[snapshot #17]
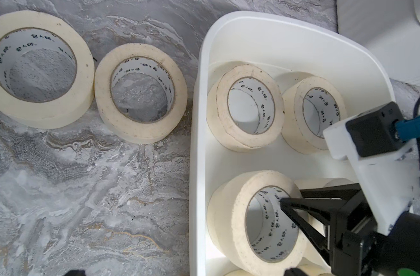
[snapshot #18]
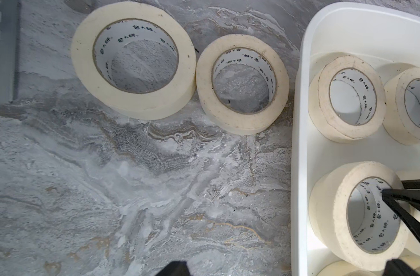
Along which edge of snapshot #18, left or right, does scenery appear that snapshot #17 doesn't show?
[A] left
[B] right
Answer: [A]
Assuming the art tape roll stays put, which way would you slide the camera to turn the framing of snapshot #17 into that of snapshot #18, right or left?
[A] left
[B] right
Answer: [A]
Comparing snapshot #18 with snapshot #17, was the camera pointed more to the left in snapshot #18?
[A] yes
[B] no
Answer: [A]
